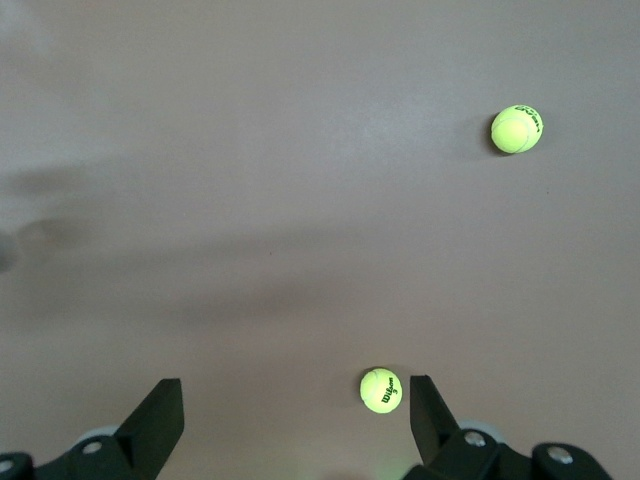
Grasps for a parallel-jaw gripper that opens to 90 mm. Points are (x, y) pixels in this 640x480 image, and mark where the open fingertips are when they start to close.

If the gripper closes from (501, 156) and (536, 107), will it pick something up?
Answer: Yes

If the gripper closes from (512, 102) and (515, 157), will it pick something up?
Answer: Yes

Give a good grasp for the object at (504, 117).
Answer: [[510, 99], [517, 159]]

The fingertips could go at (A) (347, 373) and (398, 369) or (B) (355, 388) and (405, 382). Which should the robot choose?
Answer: B

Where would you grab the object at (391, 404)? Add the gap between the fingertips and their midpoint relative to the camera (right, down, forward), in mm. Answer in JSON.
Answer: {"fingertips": [[354, 392], [406, 383]], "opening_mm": 87, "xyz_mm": [96, 243, 641]}

